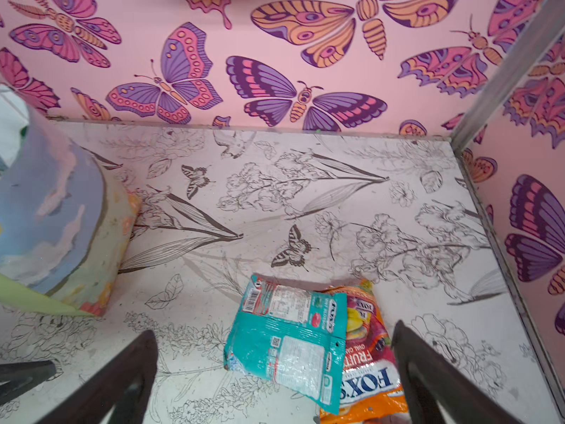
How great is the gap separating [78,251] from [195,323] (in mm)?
189

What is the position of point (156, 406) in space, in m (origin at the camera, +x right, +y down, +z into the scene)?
(-0.174, 0.250, 0.328)

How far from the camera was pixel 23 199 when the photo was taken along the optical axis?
0.217 meters

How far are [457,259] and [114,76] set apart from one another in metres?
0.818

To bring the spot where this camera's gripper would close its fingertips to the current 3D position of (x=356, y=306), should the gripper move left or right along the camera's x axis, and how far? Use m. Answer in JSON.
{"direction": "right", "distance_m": 0.112}

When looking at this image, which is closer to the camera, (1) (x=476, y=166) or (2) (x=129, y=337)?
(2) (x=129, y=337)

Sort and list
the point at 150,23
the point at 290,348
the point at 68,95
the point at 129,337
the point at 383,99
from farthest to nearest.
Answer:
1. the point at 68,95
2. the point at 383,99
3. the point at 150,23
4. the point at 129,337
5. the point at 290,348

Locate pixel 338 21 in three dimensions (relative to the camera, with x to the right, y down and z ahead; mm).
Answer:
(104, -334, 443)

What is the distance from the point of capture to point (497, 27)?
0.438 meters

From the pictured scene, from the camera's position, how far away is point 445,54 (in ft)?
1.570

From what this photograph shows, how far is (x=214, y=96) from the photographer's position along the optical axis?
57.7 cm

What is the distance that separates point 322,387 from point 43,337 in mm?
431

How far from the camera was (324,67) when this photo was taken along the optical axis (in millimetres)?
510

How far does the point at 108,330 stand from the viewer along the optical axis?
1.224ft

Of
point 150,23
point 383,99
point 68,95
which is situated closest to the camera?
point 150,23

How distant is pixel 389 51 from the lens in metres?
0.479

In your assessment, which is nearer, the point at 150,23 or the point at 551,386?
the point at 551,386

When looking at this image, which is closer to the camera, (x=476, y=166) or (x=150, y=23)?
(x=150, y=23)

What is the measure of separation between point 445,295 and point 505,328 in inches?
3.43

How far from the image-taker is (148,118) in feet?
2.095

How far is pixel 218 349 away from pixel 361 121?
562 mm

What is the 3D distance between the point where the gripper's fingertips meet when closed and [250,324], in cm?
28.5

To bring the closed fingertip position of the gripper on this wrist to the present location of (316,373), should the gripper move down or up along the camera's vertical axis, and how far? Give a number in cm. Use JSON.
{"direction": "down", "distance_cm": 14.6}

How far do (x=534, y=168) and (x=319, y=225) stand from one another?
0.393 m

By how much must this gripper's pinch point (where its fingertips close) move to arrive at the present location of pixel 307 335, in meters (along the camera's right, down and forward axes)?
(0.037, 0.110, 0.238)

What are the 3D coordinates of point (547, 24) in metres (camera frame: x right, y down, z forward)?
(0.446, -0.296, 0.412)

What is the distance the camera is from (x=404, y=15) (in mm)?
432
